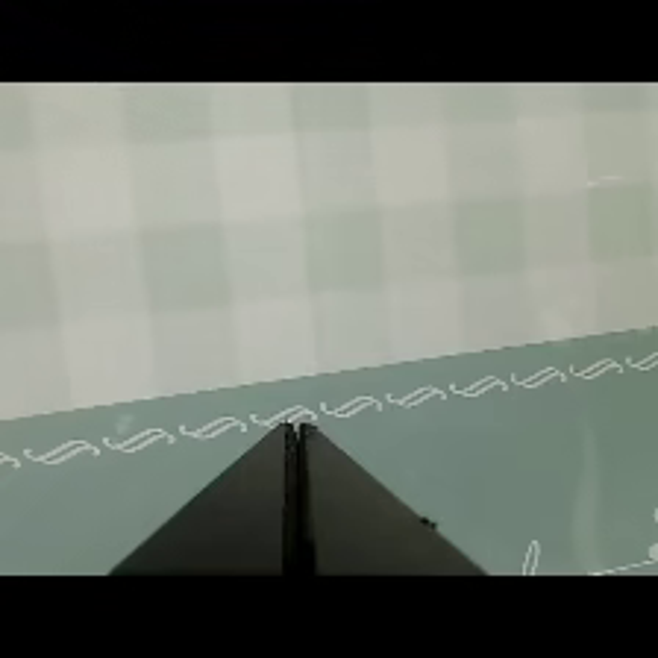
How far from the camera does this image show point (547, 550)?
0.385 m

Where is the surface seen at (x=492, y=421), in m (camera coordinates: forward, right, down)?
(0.374, 0.098, 0.043)

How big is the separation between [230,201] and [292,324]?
66 mm

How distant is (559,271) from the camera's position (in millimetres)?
378

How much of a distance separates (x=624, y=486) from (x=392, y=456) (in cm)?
14.0

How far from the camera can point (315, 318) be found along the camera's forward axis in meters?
0.348

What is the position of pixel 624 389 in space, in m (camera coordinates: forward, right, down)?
(0.392, 0.176, 0.027)

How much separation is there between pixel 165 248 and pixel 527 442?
21.4cm

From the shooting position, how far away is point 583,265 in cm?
38.1

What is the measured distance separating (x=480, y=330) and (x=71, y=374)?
0.671 feet

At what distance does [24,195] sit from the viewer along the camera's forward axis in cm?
31.3

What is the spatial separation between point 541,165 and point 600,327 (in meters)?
0.094

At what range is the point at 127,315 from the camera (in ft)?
1.072

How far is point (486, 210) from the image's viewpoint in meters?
0.366

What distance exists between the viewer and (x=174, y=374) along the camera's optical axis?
0.334 metres

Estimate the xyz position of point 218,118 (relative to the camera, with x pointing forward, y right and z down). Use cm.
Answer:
(33.0, -4.1, -10.4)

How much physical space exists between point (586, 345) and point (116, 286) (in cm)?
24.9

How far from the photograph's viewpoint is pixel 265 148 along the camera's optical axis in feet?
1.104
